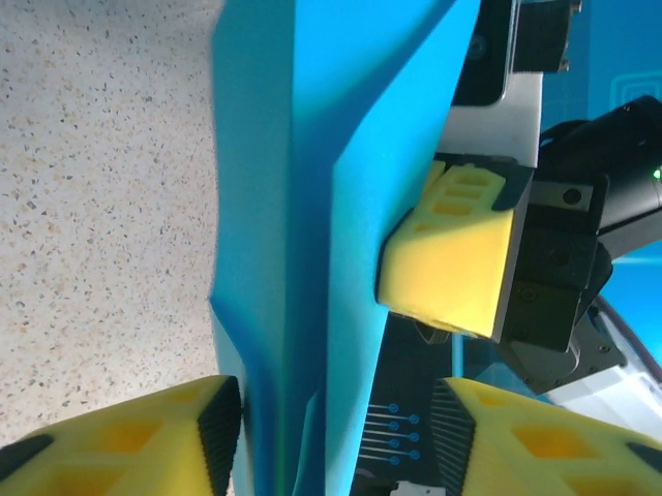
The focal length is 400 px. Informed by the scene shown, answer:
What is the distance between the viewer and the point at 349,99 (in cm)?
7.4

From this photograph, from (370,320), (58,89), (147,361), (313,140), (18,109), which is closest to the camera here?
(313,140)

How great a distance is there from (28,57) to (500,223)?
0.816 feet

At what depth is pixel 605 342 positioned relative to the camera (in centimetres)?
24.4

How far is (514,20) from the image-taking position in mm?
136

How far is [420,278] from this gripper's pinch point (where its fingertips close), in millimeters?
34

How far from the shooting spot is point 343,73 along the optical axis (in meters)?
0.073

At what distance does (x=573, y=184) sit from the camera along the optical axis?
150mm

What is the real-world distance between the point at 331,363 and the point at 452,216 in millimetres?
49

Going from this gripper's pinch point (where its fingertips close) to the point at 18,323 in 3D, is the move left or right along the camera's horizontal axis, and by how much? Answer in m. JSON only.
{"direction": "left", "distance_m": 0.162}

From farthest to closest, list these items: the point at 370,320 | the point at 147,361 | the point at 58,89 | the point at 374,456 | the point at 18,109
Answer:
the point at 374,456 > the point at 147,361 > the point at 58,89 > the point at 18,109 > the point at 370,320

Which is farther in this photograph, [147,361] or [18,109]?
[147,361]

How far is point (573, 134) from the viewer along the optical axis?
0.683 feet

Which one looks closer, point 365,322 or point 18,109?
point 365,322

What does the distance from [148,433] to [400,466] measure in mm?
785

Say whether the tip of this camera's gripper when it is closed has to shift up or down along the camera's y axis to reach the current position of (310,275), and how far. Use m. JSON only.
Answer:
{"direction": "up", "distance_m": 0.029}

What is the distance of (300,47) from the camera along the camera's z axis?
67mm

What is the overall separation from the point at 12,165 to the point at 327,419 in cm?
21.6

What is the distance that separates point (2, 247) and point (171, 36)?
8.12 inches

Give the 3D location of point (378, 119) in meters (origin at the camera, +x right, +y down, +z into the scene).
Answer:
(0.009, -0.026, 0.080)

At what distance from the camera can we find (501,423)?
6.8 cm

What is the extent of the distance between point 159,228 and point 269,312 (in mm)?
255

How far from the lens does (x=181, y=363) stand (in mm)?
325

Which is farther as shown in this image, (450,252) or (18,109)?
(18,109)

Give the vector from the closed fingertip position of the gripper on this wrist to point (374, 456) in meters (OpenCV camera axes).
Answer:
(0.082, 0.360, 0.661)

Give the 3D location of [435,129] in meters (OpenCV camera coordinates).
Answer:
(0.028, -0.032, 0.108)

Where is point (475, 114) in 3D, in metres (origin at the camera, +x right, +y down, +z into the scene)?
(0.055, -0.051, 0.153)
